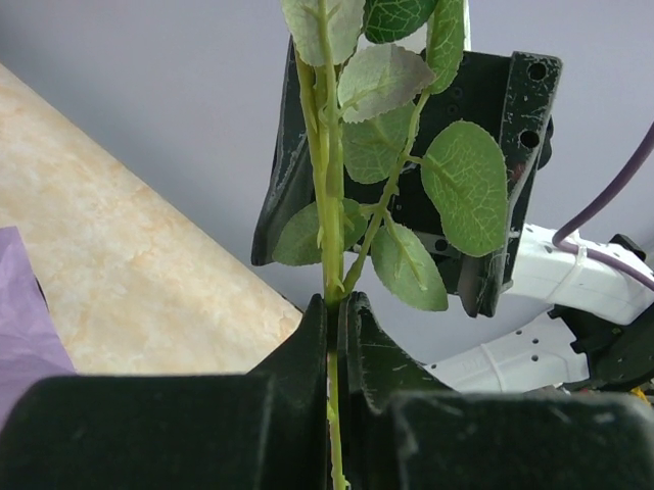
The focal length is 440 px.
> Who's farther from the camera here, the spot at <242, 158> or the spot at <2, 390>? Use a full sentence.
Between the spot at <242, 158> and the spot at <2, 390>, the greater distance from the camera belongs to the spot at <242, 158>.
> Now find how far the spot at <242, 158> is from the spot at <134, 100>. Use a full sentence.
The direct distance between the spot at <134, 100> and the spot at <242, 158> works out to 187 mm.
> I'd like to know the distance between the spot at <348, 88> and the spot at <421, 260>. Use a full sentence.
distance from the spot at <348, 88> to the spot at <421, 260> is roughly 54 mm
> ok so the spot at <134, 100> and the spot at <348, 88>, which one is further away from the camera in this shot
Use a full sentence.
Of the spot at <134, 100> and the spot at <348, 88>, the one farther from the camera is the spot at <134, 100>.
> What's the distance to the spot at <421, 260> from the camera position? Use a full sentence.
Looking through the camera, the spot at <421, 260> is about 132 mm away.
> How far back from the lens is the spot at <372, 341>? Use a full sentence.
The distance between the lens and the spot at <372, 341> is 99 mm.
